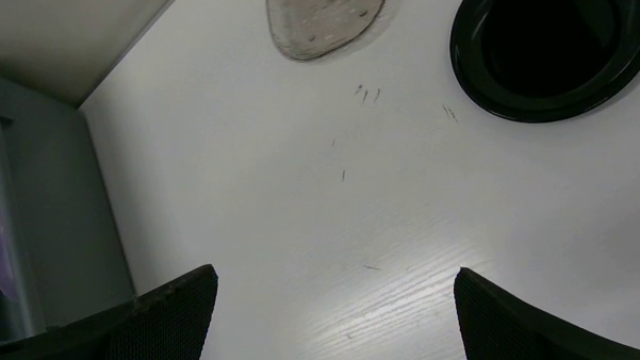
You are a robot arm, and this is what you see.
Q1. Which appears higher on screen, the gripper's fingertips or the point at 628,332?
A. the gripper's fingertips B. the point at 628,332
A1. A

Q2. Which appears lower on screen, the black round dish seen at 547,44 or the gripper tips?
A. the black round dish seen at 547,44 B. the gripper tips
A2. B

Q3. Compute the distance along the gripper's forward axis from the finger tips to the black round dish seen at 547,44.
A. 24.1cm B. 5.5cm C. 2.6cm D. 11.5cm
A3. A

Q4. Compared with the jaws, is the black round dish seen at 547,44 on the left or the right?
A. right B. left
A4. A

